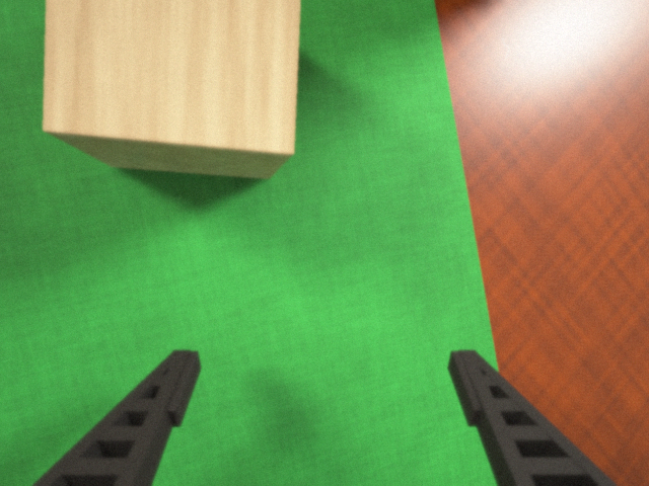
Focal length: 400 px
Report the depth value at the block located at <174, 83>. 8.0 centimeters
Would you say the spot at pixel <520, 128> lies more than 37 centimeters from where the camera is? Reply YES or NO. NO
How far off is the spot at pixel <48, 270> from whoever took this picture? 11.7 centimeters
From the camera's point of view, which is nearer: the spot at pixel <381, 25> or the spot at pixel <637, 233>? the spot at pixel <381, 25>
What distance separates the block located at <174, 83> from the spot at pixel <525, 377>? 16.3 centimeters
